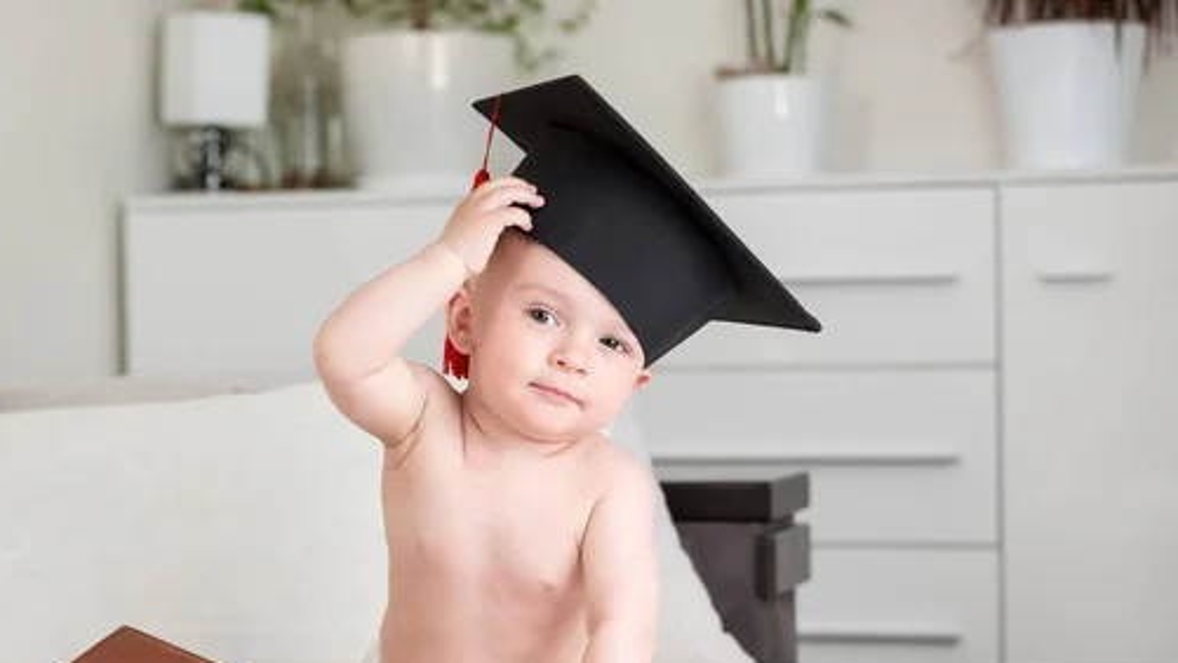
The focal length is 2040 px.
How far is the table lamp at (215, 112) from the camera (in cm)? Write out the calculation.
Opposite edges: (212, 10), (212, 193)
True span ≈ 30.2 cm
Span in the image = 193 − 10 = 183 px
Distance from the camera = focal length × true span ÷ span in the image = 2040 × 30.2 ÷ 183 = 336.7 cm
